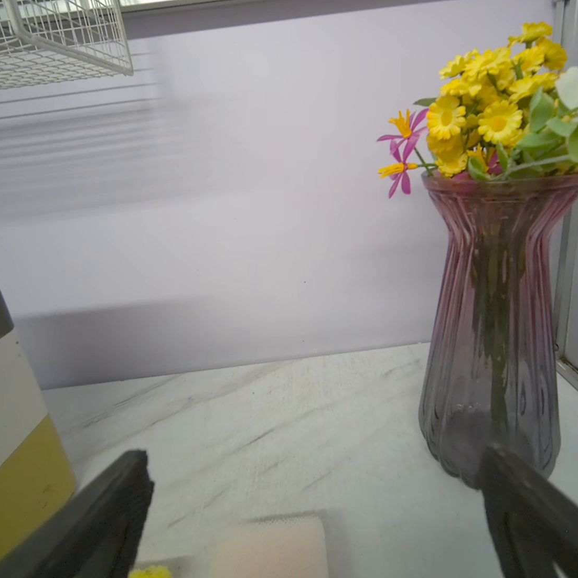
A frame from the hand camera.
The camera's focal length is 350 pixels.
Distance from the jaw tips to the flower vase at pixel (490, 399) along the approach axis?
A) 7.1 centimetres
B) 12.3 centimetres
B
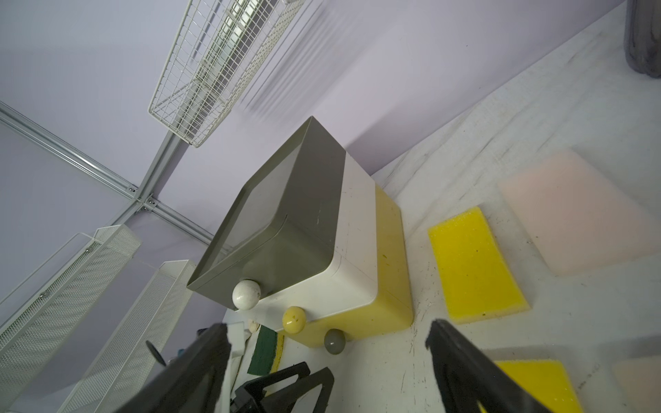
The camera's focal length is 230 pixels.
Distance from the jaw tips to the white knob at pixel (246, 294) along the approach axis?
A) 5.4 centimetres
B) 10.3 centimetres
B
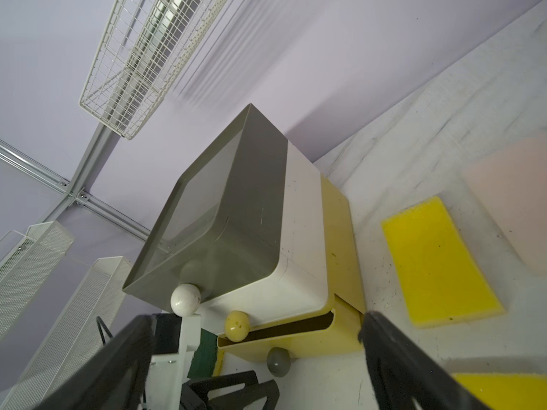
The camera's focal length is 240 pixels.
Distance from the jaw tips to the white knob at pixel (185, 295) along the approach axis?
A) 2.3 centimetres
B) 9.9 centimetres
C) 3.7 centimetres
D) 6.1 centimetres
B
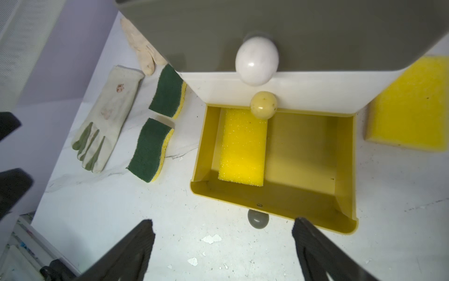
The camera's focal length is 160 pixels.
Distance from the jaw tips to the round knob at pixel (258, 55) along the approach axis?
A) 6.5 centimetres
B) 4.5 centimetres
B
